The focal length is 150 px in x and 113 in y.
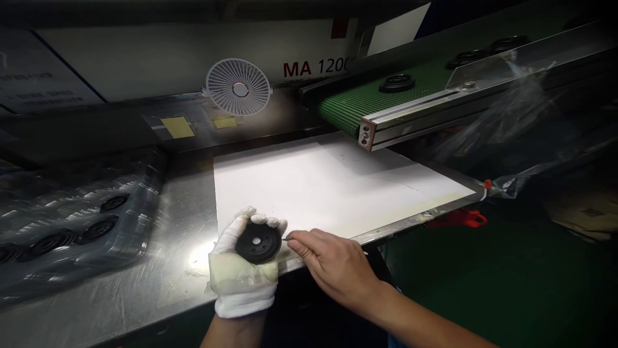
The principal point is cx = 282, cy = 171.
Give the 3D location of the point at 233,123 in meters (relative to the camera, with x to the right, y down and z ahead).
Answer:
(-0.179, -0.235, 0.553)

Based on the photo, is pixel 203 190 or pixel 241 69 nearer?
pixel 241 69

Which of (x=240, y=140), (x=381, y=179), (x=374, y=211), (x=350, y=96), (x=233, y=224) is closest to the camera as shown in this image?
(x=233, y=224)

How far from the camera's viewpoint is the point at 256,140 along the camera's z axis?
66.0cm

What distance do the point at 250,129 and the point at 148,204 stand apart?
0.446m

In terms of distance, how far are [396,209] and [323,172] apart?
0.194m

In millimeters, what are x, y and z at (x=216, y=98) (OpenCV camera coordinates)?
(-156, -229, 357)

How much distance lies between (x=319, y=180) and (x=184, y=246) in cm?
34.5

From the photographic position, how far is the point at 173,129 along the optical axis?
0.501m

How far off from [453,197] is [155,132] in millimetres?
843

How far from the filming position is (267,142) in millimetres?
666

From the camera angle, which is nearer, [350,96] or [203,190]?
[350,96]

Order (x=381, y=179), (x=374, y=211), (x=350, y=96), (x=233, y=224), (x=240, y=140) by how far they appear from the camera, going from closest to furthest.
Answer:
(x=233, y=224) < (x=374, y=211) < (x=350, y=96) < (x=381, y=179) < (x=240, y=140)

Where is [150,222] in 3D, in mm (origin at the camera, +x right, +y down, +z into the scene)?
(-290, 147, 332)

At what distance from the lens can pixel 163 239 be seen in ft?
0.993

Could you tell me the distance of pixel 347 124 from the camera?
0.315m

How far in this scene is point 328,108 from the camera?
365mm

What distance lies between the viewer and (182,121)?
1.626 ft

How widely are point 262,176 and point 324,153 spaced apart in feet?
0.745

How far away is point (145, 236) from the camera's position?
0.298 meters

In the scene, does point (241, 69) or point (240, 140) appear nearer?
point (241, 69)

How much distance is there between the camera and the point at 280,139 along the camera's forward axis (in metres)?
0.659

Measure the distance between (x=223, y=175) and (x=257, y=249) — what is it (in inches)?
12.22
